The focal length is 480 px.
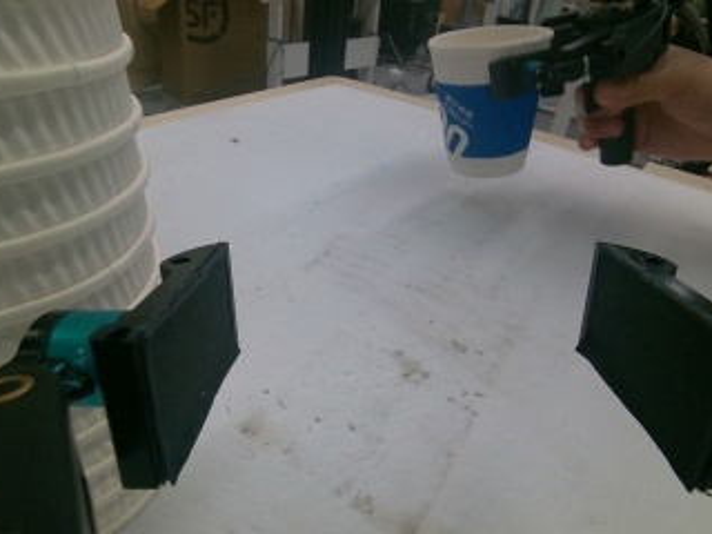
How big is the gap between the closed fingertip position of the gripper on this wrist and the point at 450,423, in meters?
0.11

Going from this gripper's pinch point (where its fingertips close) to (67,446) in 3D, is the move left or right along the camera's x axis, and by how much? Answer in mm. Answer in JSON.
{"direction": "left", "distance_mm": 45}

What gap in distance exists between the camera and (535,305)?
27.4 cm

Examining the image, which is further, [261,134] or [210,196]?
[261,134]

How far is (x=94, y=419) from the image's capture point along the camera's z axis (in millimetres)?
111

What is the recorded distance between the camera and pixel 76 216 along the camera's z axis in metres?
0.10

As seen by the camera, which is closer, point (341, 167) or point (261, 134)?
point (341, 167)

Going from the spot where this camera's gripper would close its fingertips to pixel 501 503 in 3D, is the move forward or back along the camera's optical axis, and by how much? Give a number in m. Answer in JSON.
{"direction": "forward", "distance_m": 0.058}

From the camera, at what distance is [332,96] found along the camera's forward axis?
595 mm

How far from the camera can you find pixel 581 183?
0.45 metres

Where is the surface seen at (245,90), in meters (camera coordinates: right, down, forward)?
(-0.615, -0.991, 2.713)

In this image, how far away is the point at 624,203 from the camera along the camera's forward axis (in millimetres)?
418

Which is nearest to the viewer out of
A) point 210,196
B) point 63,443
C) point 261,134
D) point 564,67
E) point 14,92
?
point 63,443

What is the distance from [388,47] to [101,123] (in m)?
4.00

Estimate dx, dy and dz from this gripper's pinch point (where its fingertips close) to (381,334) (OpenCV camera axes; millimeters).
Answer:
(0, 26, 127)

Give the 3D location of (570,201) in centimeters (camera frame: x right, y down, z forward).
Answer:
(18.3, -5.6, 40.7)

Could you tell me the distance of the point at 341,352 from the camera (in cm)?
22.7

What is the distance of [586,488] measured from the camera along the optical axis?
0.591ft

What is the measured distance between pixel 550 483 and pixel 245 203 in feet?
0.83

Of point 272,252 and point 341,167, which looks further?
point 341,167

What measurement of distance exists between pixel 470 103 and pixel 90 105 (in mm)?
275

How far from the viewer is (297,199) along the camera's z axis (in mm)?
355

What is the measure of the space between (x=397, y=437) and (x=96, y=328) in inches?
5.60

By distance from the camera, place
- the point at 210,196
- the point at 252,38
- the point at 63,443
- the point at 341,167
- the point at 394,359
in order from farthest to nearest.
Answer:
the point at 252,38, the point at 341,167, the point at 210,196, the point at 394,359, the point at 63,443

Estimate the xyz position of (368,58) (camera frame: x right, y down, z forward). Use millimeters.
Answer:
(70, -1174, 2717)

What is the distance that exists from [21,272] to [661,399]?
121mm

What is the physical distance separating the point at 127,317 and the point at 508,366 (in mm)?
194
